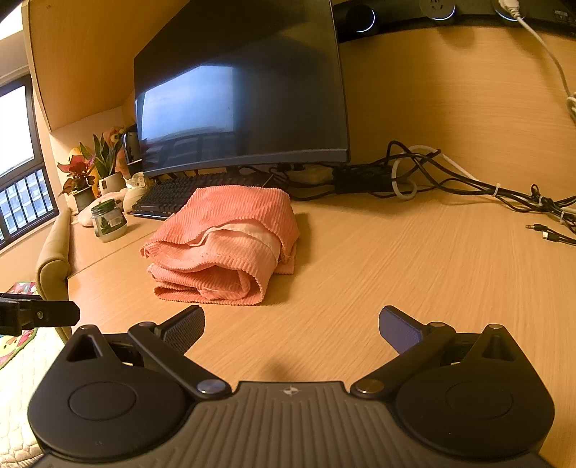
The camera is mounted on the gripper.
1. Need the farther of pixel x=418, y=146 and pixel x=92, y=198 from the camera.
pixel x=92, y=198
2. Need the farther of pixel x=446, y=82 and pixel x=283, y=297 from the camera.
pixel x=446, y=82
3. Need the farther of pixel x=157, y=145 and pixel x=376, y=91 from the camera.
pixel x=157, y=145
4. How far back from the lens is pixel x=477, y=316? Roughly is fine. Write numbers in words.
seventeen centimetres
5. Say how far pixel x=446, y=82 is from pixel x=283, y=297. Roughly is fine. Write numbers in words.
forty-two centimetres
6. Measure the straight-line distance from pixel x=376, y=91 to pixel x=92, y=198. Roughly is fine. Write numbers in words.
one hundred fifteen centimetres
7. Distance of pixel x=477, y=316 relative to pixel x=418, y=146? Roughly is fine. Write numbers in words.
twenty-nine centimetres
